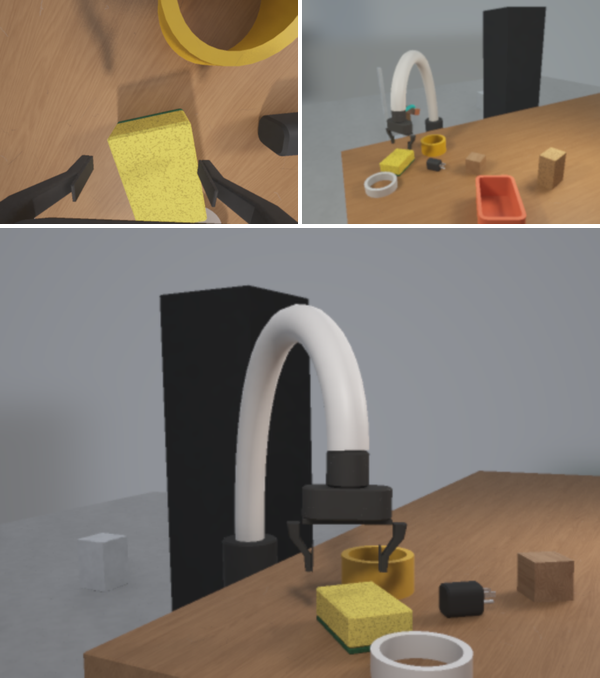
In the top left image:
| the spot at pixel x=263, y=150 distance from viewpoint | 17.0 centimetres |
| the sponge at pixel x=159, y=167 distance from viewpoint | 13.6 centimetres |
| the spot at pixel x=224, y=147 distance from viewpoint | 17.1 centimetres |
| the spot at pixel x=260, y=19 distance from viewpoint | 12.6 centimetres |
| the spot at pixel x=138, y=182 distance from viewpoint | 14.2 centimetres |
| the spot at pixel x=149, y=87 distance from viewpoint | 15.4 centimetres |
